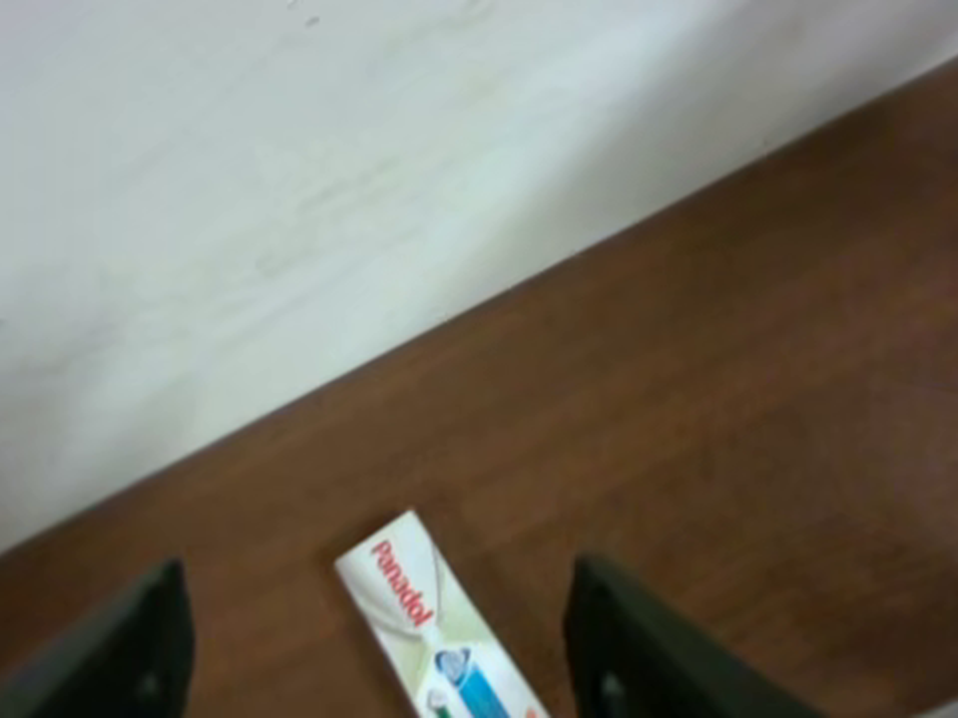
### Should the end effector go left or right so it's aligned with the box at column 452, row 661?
Right

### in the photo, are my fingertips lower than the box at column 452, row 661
No

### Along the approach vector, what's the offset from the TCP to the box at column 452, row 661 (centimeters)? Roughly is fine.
15 cm

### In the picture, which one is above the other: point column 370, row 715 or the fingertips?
The fingertips

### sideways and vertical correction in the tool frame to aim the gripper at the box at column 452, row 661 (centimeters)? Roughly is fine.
3 cm right, 20 cm down

